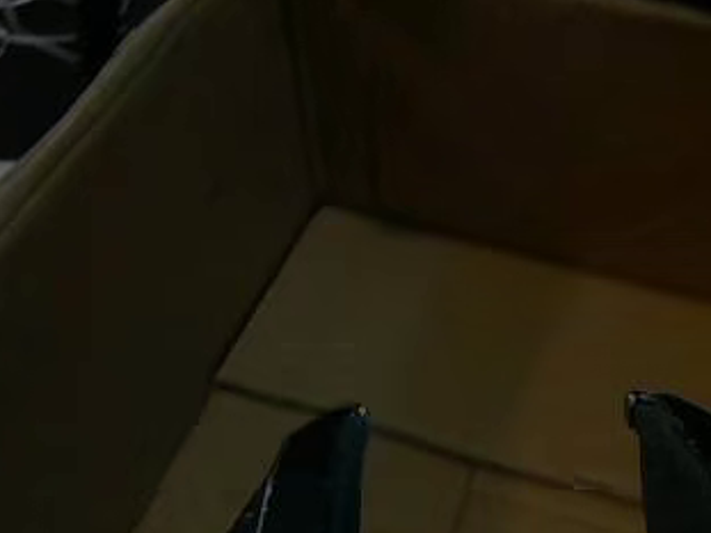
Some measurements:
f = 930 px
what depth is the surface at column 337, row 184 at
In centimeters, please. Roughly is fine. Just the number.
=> 52
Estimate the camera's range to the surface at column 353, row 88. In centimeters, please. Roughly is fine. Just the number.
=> 46
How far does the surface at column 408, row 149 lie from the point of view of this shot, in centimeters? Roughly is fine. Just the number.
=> 48
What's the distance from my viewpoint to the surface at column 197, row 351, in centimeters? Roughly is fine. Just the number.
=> 44
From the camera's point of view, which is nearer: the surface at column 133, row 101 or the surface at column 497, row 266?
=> surface at column 133, row 101
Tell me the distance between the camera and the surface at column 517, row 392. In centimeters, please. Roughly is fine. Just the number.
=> 45
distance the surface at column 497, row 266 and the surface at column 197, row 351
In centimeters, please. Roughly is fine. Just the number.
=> 16
